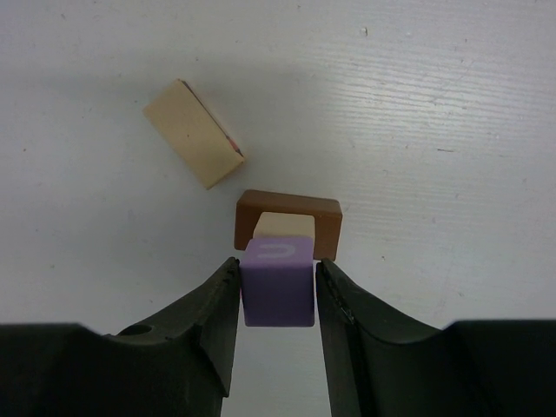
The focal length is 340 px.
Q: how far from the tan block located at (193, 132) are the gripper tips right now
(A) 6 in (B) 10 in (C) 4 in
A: C
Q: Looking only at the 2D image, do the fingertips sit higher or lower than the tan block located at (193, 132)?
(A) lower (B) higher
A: A
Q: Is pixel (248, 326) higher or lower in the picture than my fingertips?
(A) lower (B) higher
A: A
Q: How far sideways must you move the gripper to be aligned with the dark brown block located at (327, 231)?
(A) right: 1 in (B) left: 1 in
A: A
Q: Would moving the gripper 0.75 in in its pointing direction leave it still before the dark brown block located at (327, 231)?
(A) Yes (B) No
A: A
